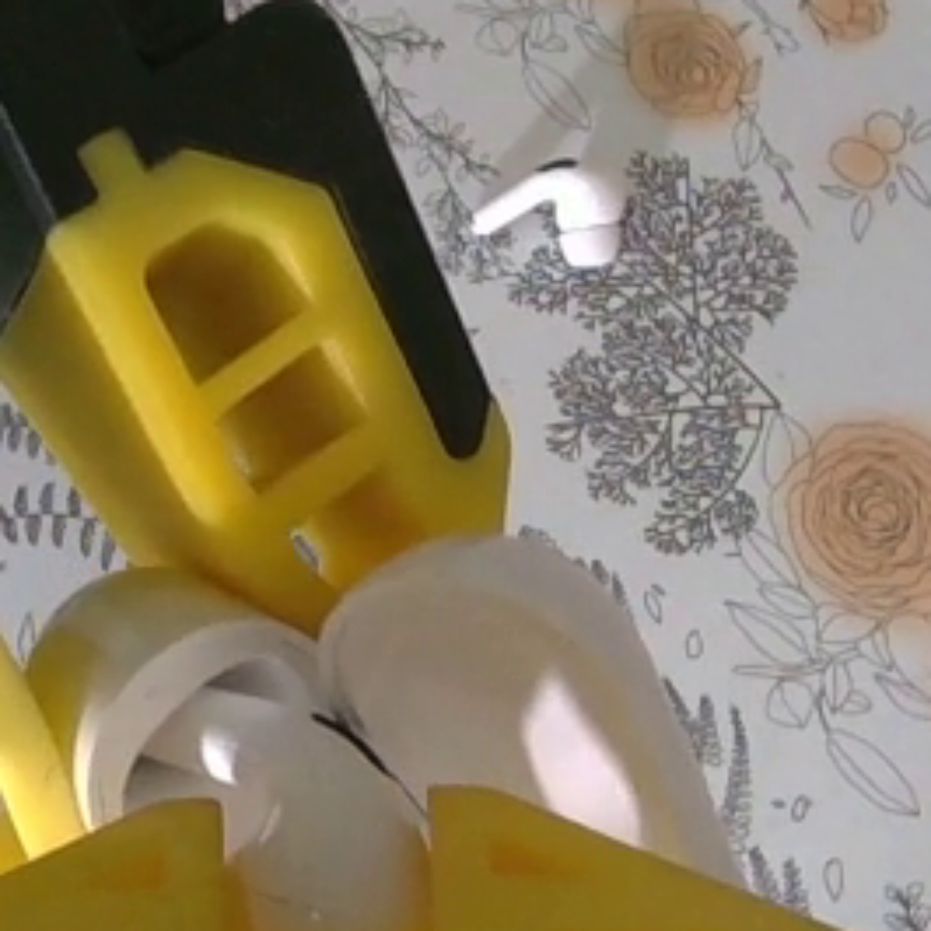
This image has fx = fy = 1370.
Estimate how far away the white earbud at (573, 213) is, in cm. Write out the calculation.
Physical size ≈ 2.5 cm
Edge pixels: (505, 190), (620, 230)
Apparent size = √((620 − 505)² + (230 − 190)²) = 122 px
Depth = focal length × physical size ÷ apparent size = 1370 × 2.5 ÷ 122 = 28.1 cm
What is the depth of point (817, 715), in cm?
25.8
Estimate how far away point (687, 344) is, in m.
0.282
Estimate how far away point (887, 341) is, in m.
0.282
